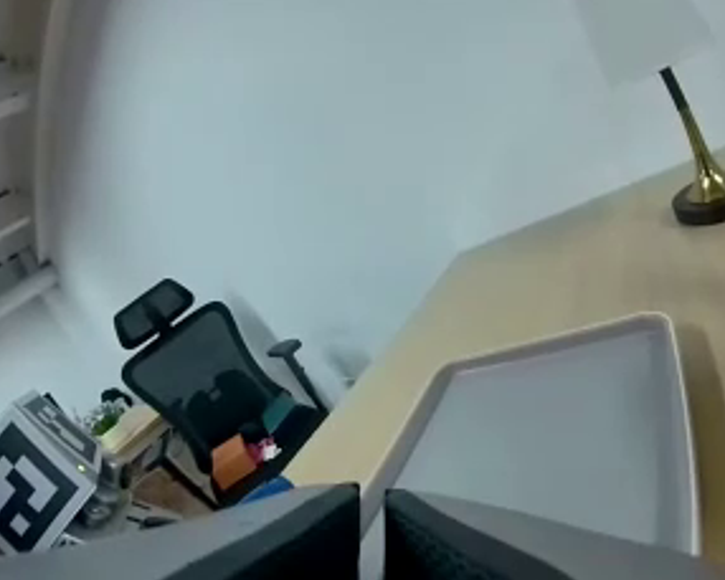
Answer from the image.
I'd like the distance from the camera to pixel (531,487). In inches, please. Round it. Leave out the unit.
10

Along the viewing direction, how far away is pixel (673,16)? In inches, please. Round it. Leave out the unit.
12

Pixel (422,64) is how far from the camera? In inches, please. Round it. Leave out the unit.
32

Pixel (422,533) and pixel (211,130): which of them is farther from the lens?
pixel (211,130)

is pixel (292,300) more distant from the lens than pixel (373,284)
yes

